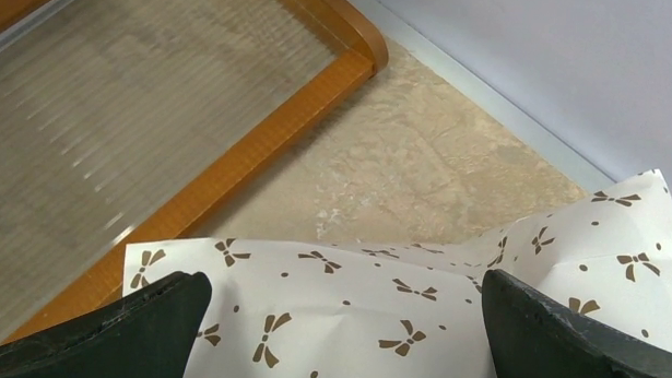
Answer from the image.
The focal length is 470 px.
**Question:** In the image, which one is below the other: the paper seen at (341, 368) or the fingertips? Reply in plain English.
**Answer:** In the image, the paper seen at (341, 368) is below the fingertips.

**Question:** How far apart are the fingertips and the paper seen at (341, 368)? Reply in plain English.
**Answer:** Straight-line range from the fingertips to the paper seen at (341, 368): 27 millimetres.

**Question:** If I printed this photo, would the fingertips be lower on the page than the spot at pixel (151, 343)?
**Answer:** No.

